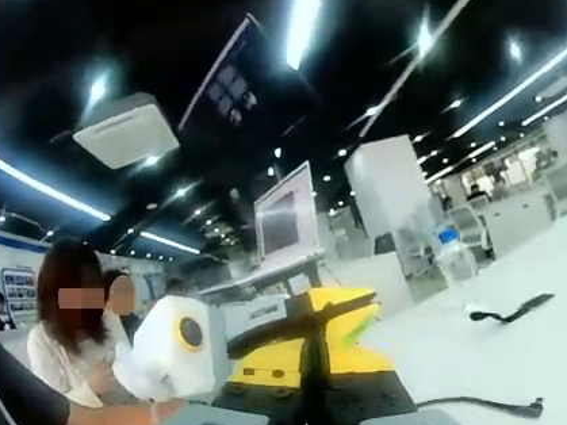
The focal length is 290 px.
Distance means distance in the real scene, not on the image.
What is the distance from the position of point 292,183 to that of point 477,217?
264.6 cm

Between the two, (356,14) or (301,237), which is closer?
(301,237)

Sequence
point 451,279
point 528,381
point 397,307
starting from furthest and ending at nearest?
1. point 397,307
2. point 451,279
3. point 528,381

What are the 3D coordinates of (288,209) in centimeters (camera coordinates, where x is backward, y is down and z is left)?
(-85.2, -1.0, -1.6)

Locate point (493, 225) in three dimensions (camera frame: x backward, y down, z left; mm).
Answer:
(-2279, 147, -2053)

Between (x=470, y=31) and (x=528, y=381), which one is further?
(x=470, y=31)

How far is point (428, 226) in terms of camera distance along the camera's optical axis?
12.300 feet

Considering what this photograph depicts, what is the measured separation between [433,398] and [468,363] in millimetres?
68

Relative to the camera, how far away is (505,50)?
8.964 ft

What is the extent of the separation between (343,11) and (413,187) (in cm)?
321.6

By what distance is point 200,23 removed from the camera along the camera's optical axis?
1.943m

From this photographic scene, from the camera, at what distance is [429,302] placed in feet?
1.752

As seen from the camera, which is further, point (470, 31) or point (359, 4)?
point (470, 31)

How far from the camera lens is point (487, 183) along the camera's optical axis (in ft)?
13.033

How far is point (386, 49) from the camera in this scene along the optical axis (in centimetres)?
274.7

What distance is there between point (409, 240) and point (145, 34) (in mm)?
4228

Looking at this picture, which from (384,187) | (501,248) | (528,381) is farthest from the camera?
(384,187)

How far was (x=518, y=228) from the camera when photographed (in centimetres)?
195.1

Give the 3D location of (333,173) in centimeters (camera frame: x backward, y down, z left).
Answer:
(-550.4, -75.5, -97.3)

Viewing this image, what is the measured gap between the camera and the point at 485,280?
1.598ft

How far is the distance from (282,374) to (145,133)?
2928 millimetres

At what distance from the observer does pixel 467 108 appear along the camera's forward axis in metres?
4.128

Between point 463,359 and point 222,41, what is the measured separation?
2.673 metres
